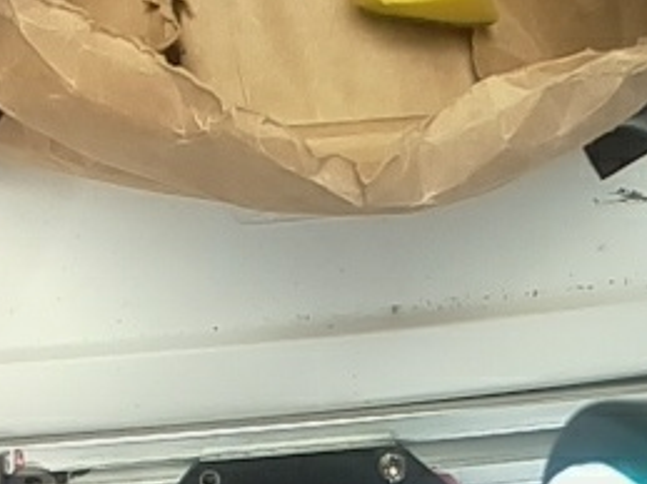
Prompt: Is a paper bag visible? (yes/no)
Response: yes

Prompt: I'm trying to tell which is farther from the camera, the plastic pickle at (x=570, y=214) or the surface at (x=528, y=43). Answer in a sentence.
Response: This photo doesn't show any plastic pickle.

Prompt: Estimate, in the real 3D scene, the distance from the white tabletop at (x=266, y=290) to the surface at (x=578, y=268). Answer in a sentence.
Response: The distance from the white tabletop at (x=266, y=290) to the surface at (x=578, y=268) is 10.9 centimeters.

